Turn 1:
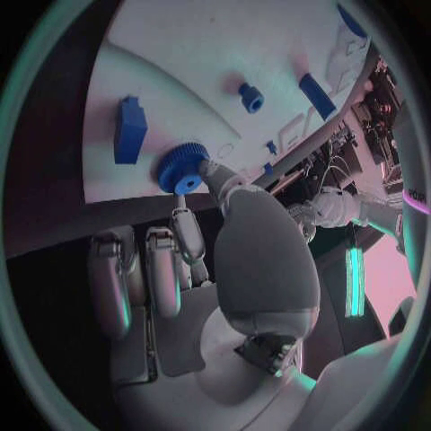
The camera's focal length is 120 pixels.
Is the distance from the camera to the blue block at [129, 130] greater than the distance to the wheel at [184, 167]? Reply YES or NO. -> NO
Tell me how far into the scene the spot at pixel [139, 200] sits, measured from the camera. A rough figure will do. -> 151 millimetres
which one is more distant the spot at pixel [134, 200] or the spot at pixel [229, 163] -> the spot at pixel [229, 163]
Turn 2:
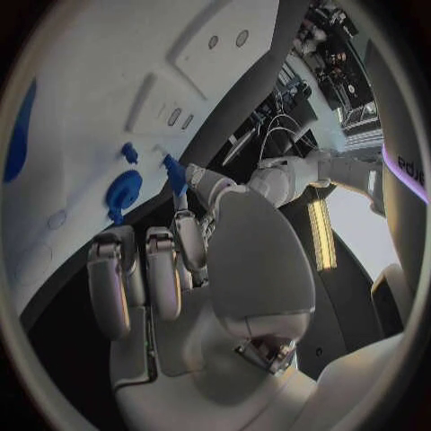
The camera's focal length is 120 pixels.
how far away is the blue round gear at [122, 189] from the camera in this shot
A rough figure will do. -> 132 millimetres
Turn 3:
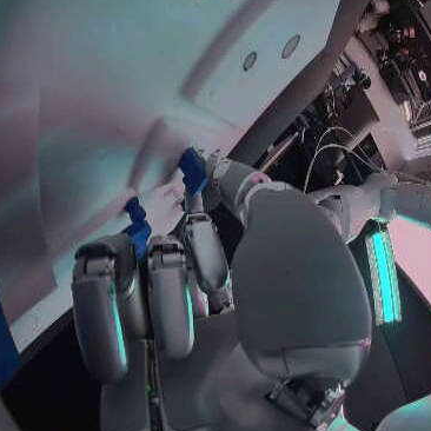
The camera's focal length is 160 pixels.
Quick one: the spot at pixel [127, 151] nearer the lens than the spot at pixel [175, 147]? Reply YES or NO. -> YES
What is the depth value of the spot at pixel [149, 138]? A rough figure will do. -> 87 millimetres
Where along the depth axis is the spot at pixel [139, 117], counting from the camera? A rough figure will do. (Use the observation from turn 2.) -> 86 millimetres
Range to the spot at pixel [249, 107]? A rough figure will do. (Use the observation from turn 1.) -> 64 millimetres
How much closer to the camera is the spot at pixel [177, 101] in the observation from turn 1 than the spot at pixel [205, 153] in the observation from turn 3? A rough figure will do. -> 90 millimetres
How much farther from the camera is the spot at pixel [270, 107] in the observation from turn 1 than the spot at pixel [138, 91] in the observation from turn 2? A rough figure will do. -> 29 millimetres
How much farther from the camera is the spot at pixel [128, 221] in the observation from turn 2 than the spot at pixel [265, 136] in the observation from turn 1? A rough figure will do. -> 111 millimetres
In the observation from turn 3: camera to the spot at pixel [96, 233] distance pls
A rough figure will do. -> 109 millimetres
